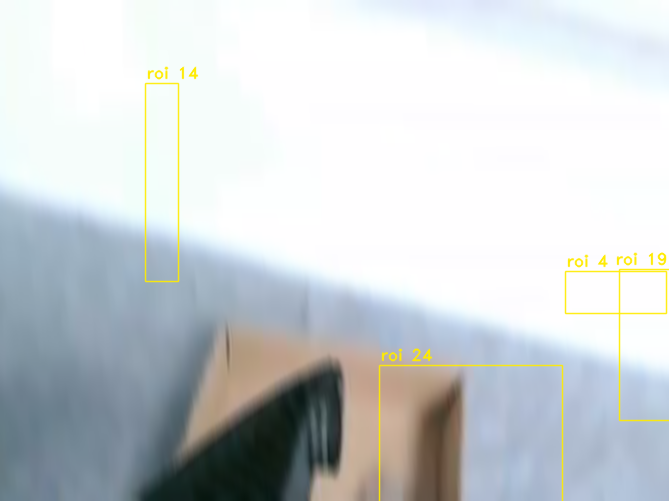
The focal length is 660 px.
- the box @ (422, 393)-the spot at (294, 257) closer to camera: box @ (422, 393)
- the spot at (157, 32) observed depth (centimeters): 41.5
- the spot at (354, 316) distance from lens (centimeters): 49.1
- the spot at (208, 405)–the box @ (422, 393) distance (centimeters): 14.0
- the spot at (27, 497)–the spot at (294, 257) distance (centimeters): 23.5
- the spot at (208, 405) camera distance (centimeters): 38.6
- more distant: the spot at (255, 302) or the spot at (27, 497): spot at (255, 302)
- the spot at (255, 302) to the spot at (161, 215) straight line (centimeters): 10.6
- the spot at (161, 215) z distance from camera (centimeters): 52.5
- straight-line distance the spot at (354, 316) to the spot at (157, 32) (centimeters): 23.1
